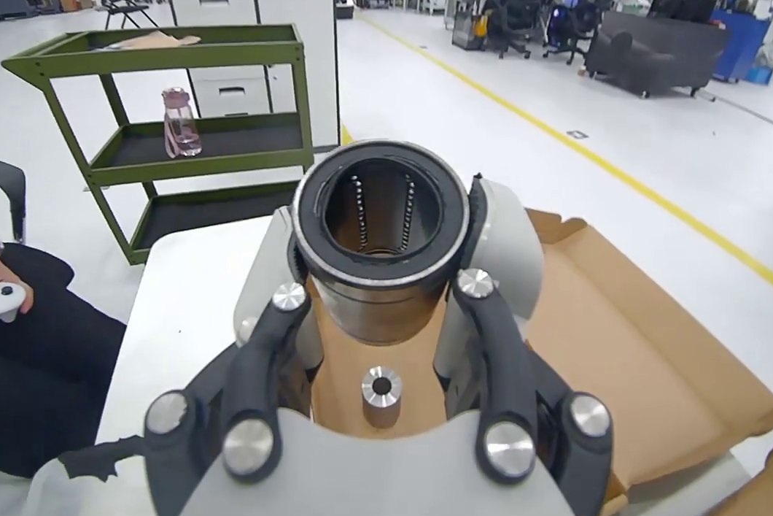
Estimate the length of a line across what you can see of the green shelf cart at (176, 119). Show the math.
Actual span ≈ 67.2 cm
Edge pixels: (74, 159), (304, 71)
Span in pixels = sqrt((304 - 74)^2 + (159 - 71)^2) = 246 px
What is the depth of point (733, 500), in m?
0.201
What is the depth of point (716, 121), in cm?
227.9
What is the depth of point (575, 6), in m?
3.370
